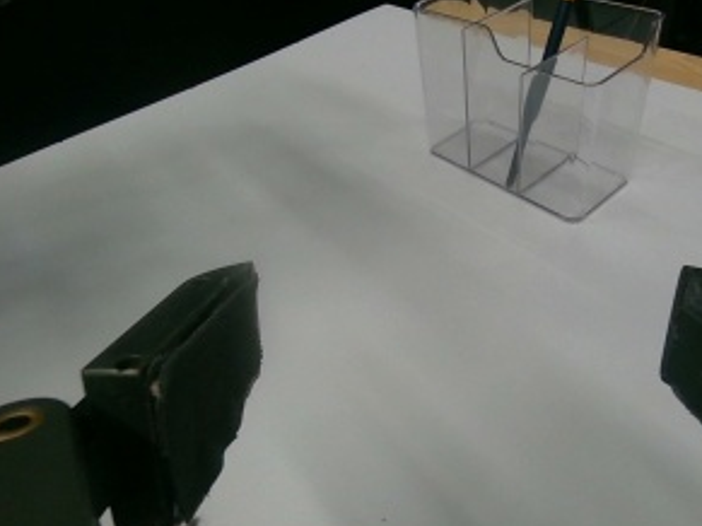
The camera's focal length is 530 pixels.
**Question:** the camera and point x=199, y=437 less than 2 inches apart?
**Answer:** no

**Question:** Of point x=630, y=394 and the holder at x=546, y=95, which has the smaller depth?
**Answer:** point x=630, y=394

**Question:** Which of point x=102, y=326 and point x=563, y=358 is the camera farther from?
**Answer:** point x=102, y=326

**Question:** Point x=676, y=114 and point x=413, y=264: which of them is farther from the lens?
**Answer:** point x=676, y=114

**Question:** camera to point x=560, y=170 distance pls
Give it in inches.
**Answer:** 11.0

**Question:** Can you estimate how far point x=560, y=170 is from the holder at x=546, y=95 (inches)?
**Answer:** 1.7

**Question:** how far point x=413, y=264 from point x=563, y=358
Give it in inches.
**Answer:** 3.9

